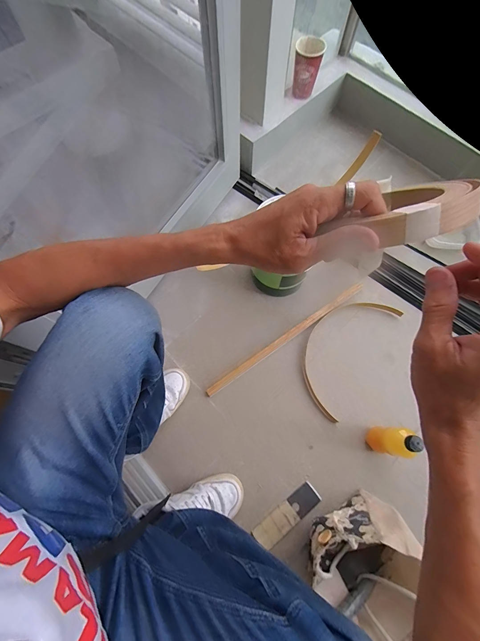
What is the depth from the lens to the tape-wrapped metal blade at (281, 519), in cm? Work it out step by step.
Opposite edges: (258, 542), (315, 489)
Physical span parallel to the image plane: about 17.5 cm
Apparent span = sqrt((315 - 258)^2 + (542 - 489)^2) = 78 px
Focal length: about 290 px
Distance = focal length * physical span / apparent span = 290 * 17.5 / 78 = 65.1 cm
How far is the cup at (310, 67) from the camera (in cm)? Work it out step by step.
Opposite edges: (314, 35), (294, 98)
Physical span parallel to the image plane: about 20.6 cm
Apparent span = sqrt((314 - 294)^2 + (98 - 35)^2) = 66 px
Distance = focal length * physical span / apparent span = 290 * 20.6 / 66 = 90.5 cm
